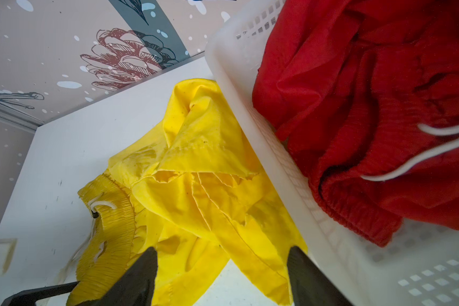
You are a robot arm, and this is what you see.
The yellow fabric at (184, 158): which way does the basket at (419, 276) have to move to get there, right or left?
Left.

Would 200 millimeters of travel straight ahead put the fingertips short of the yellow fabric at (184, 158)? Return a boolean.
False

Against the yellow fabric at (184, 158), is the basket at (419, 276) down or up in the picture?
Down.

